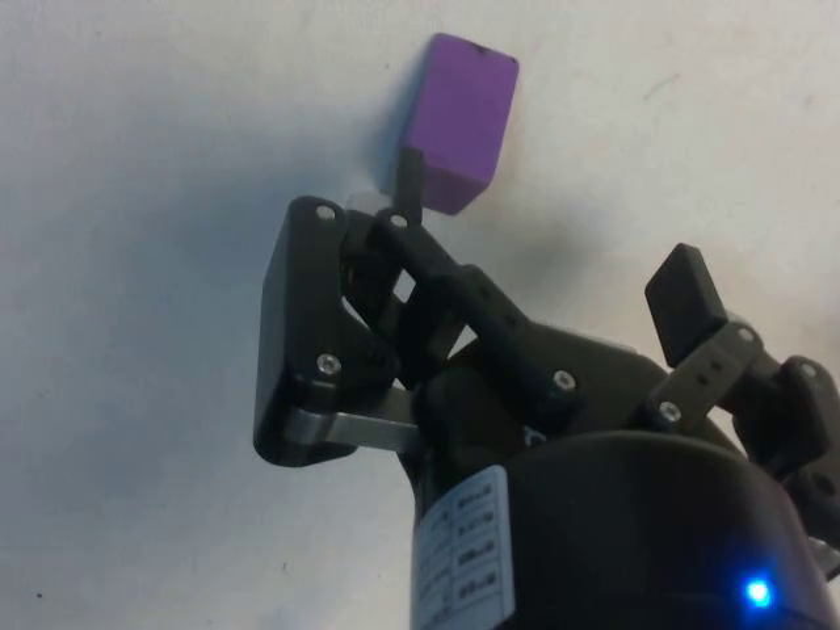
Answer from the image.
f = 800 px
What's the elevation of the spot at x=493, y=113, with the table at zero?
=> Its height is 1.6 cm.
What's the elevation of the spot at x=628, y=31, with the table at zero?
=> Its height is 0.0 cm.
